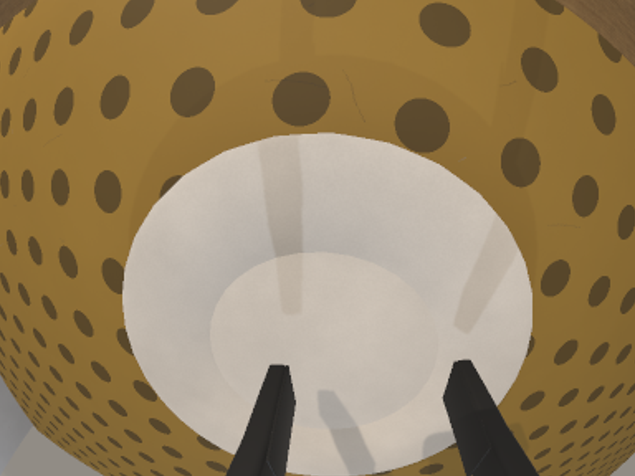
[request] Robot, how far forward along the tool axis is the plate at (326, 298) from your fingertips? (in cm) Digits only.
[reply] 1.9
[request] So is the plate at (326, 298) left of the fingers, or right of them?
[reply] left
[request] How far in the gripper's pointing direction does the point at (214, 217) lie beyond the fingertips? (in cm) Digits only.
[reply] 1.1
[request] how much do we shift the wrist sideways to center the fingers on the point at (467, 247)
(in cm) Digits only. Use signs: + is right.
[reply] +2.9
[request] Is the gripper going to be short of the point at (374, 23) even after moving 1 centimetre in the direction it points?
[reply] Yes
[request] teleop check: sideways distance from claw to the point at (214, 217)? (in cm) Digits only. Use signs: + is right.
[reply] -4.9
